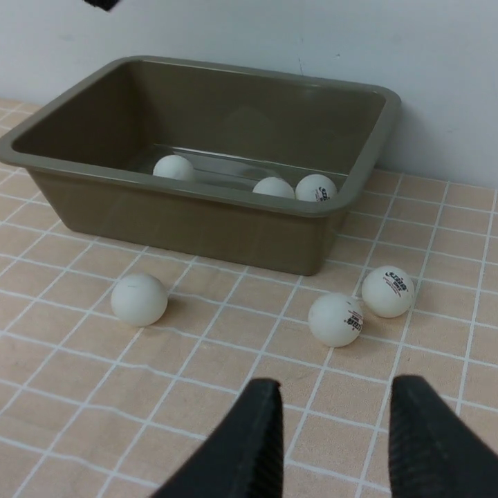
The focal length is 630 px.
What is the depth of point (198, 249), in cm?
54.1
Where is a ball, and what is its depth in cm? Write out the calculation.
Location: (140, 294)
Edge pixels: (114, 287), (164, 311)
Apparent size = √((164 − 114)² + (311 − 287)²) = 55 px
Actual size ≈ 4.0 cm
Distance = focal length × actual size / apparent size = 630 × 4.0 / 55 = 45.8 cm
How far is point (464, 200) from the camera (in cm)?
62.1
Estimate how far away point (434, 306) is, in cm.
50.1
